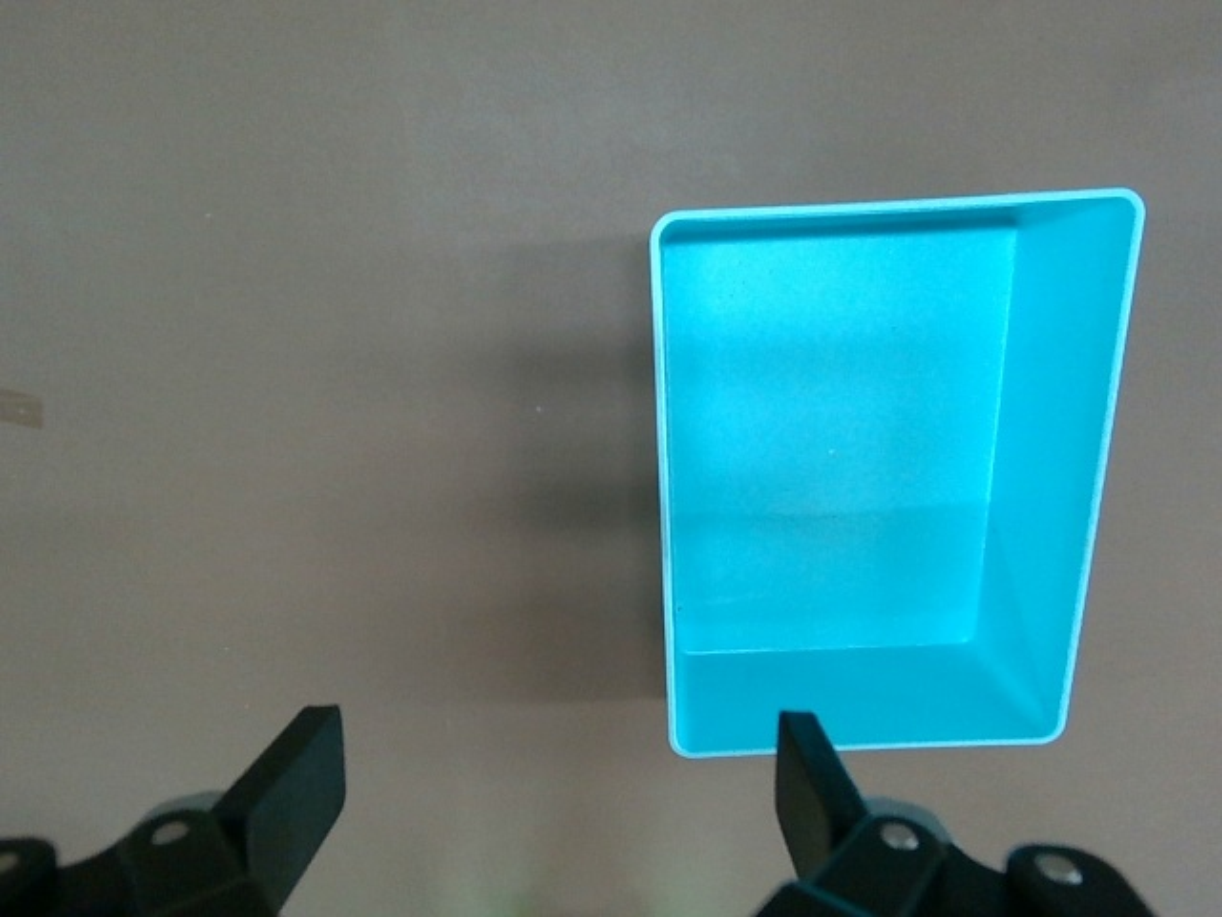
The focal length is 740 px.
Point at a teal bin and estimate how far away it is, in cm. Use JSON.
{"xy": [888, 377], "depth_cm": 48.1}
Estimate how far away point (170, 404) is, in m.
0.493
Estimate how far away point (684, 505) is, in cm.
51.1
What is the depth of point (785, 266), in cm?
46.1
